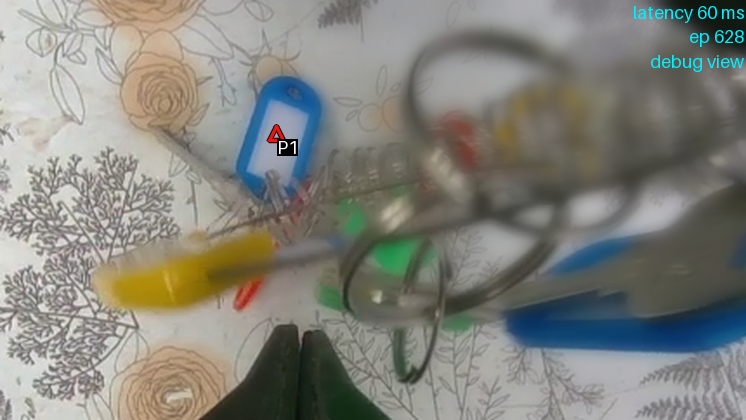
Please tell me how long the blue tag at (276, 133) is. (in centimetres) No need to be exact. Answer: My estimate is 4 cm.
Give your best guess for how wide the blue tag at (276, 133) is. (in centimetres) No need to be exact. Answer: Roughly 2 cm.
